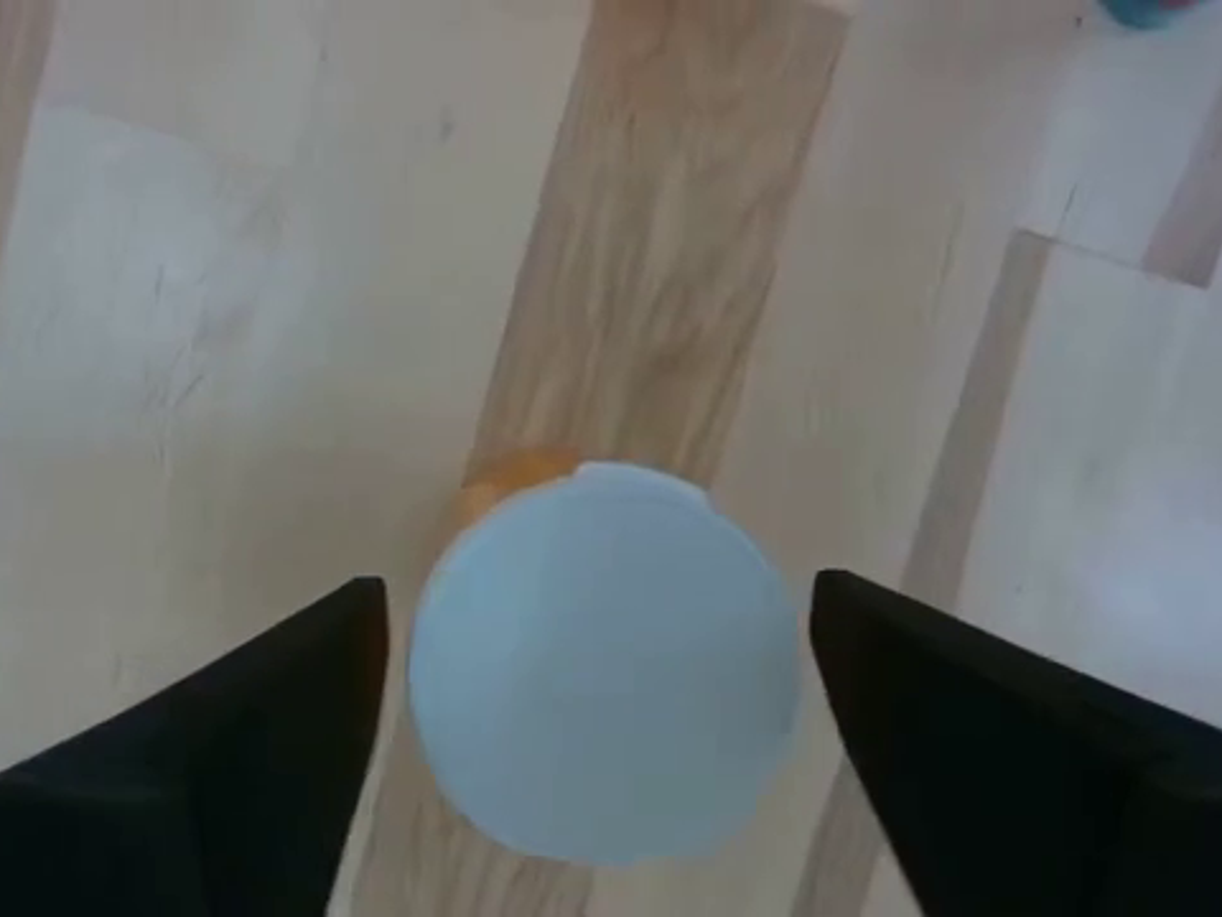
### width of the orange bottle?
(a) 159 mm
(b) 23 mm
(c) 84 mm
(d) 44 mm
(d)

